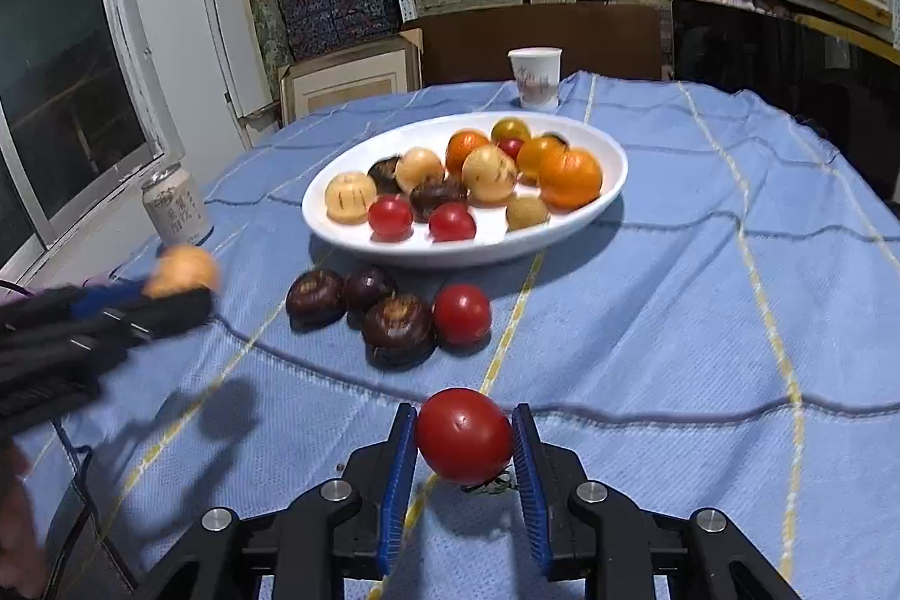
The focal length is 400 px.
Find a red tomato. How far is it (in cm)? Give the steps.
Position in the image: (464, 436)
Edge pixels: (433, 396), (494, 476)
Apparent size = sqrt((494 - 433)^2 + (476 - 396)^2) = 101 px
Actual size ≈ 3.0 cm
Distance from the camera = focal length * actual size / apparent size = 400 * 3.0 / 101 = 11.9 cm
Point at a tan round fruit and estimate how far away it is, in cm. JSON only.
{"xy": [352, 191], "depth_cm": 28.5}
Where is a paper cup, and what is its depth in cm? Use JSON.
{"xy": [537, 67], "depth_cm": 45.2}
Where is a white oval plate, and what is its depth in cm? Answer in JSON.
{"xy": [494, 244], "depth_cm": 20.9}
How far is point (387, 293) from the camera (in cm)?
22.3
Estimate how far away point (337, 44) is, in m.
1.333
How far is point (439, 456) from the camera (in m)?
0.110
